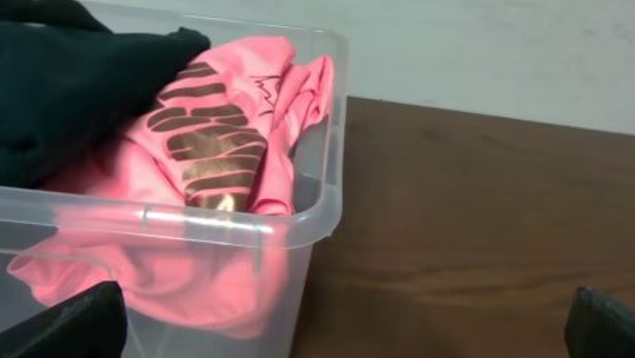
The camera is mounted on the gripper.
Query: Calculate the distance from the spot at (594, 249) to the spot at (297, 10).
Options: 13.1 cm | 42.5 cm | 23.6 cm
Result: 42.5 cm
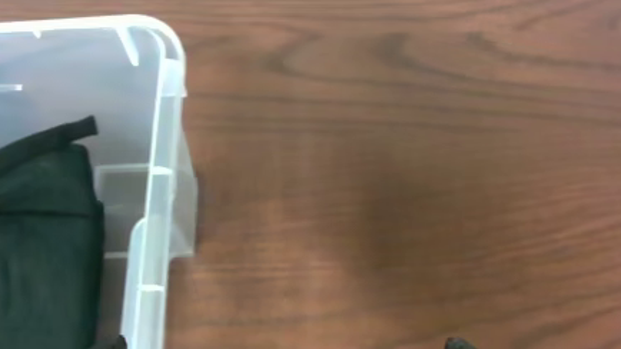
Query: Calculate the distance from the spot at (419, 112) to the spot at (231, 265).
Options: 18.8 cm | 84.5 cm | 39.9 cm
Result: 18.8 cm
